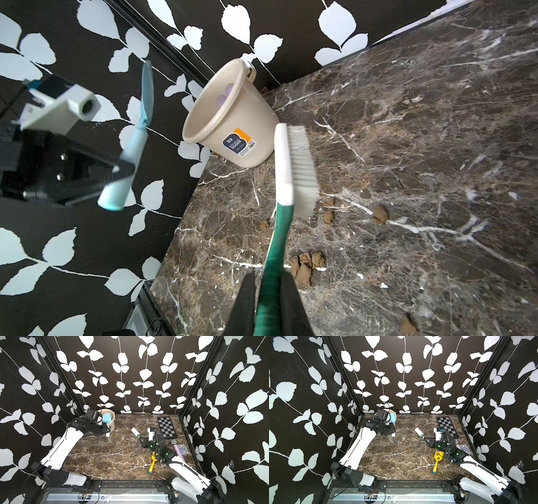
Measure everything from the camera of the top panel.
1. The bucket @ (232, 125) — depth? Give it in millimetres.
392 mm
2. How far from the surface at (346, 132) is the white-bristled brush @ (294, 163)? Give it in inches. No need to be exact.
11 in
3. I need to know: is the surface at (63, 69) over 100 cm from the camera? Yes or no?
No
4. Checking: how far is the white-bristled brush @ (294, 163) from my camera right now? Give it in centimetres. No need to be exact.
14 cm
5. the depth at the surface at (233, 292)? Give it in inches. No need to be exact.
15 in
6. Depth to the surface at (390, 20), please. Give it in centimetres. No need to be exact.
41 cm
